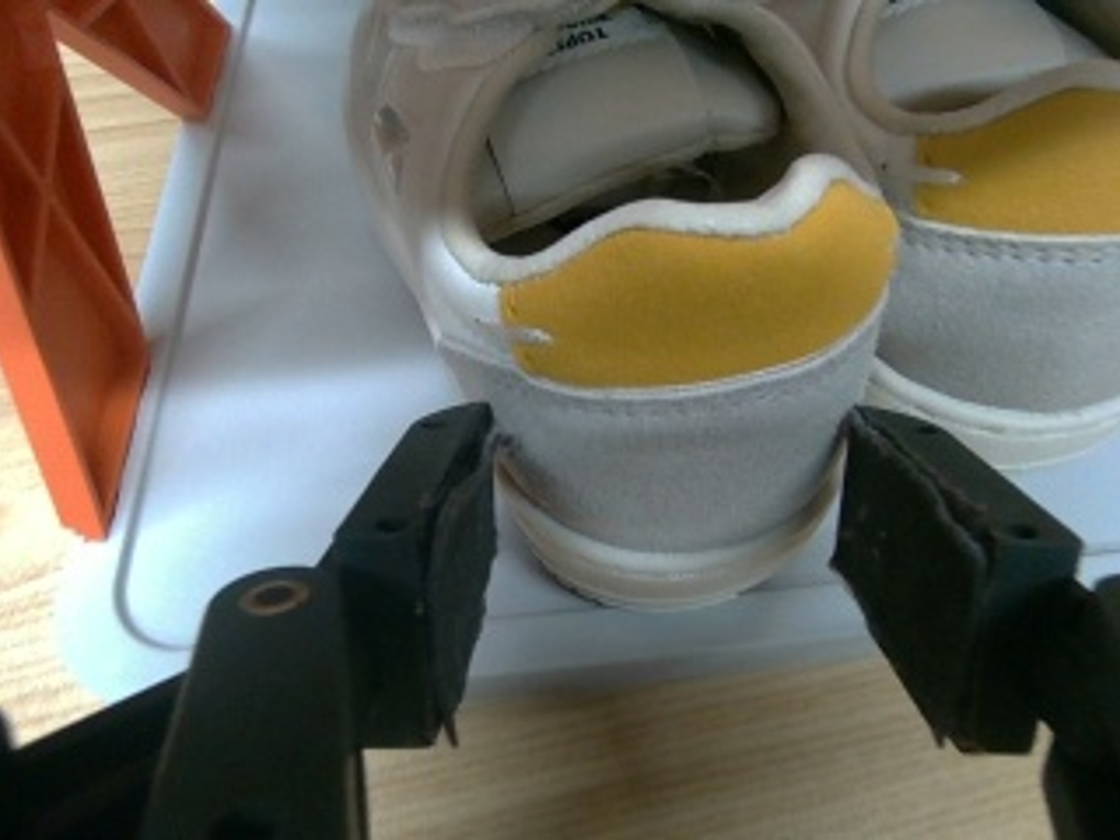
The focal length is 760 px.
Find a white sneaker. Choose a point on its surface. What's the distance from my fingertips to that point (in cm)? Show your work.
Where the fingertips would meet: pixel (660, 470), depth ≈ 11.4 cm
White sneaker: pixel (638, 225), depth ≈ 6.4 cm
Ahead = object depth - fingertip depth = 6.4 - 11.4 = -5.0 cm
Right of the fingertips ≈ -0.6 cm
Down from the fingertips ≈ -2.4 cm
Straight-line distance = sqrt(ahead^2 + right^2 + down^2) = sqrt((-5.0)^2 + (-0.6)^2 + (-2.4)^2) = 5.6 cm
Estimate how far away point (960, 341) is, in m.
0.097
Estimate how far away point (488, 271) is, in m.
0.073
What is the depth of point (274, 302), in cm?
15.9
